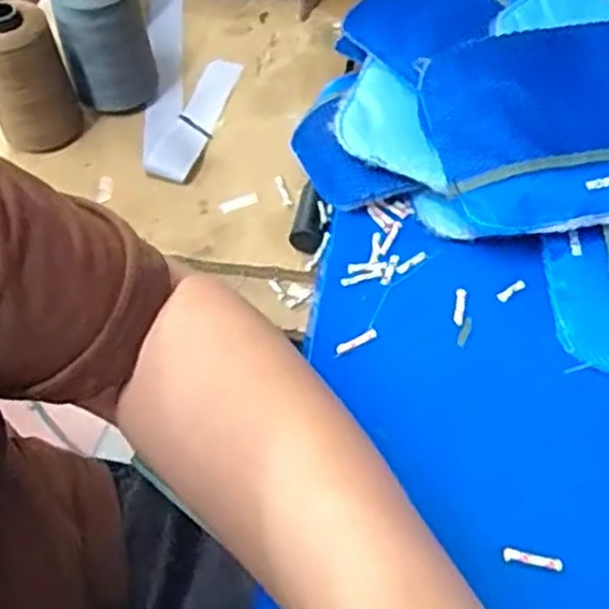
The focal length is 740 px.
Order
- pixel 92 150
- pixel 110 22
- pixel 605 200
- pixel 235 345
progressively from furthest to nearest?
1. pixel 92 150
2. pixel 110 22
3. pixel 605 200
4. pixel 235 345

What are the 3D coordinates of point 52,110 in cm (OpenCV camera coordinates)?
(-20.1, -15.6, 56.9)

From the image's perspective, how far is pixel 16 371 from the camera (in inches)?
11.53

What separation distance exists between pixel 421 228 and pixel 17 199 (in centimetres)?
31.0

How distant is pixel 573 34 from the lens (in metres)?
0.523

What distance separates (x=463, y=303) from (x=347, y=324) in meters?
0.077

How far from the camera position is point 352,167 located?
52.3 centimetres

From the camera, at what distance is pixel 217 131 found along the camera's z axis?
0.602m

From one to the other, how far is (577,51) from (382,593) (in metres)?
0.436

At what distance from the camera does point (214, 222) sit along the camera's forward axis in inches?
21.92

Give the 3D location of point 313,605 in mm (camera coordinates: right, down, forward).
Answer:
(2, 89, 231)

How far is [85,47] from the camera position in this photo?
21.78 inches

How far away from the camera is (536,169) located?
47.3cm

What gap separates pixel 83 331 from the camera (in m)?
0.290

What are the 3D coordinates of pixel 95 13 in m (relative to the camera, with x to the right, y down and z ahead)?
(-0.156, -0.217, 0.528)

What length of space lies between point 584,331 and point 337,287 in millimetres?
157

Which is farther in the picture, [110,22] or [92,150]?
[92,150]

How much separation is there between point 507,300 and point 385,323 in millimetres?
83

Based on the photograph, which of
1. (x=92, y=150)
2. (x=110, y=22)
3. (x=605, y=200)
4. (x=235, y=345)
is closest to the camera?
(x=235, y=345)

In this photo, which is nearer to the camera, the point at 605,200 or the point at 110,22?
the point at 605,200

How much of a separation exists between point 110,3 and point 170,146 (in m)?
0.116

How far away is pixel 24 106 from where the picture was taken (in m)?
0.549
